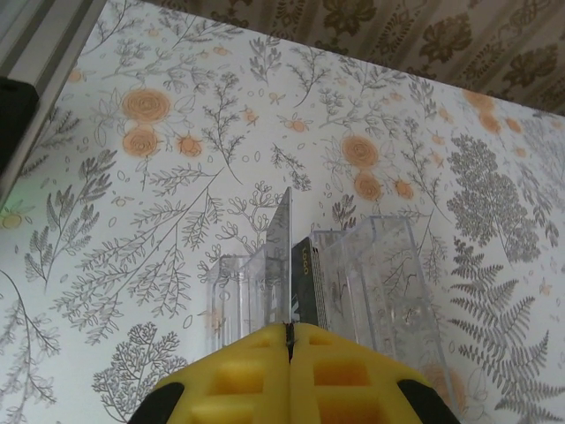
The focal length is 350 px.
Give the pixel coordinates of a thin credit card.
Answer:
[286, 256]

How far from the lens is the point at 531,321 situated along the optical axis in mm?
301

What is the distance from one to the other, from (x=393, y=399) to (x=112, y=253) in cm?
22.4

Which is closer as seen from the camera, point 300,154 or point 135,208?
point 135,208

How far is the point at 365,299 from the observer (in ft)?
0.884

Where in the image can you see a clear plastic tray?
(375,265)

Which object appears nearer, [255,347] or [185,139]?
[255,347]

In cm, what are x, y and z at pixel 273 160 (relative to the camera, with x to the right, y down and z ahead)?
(-1.1, -4.6, 30.8)

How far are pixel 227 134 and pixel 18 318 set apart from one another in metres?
0.200

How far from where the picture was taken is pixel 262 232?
27.3 cm

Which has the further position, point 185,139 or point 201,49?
point 201,49

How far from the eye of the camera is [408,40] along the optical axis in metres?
0.458

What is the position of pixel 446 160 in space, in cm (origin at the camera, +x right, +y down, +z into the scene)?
(17.4, -5.5, 37.0)

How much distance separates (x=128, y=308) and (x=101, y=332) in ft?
0.065

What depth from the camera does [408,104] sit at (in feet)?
1.303

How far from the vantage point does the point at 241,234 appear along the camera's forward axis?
0.267 metres

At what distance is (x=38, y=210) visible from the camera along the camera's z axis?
0.772 feet

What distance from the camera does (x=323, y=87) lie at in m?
0.372

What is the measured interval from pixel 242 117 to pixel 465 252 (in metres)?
0.243
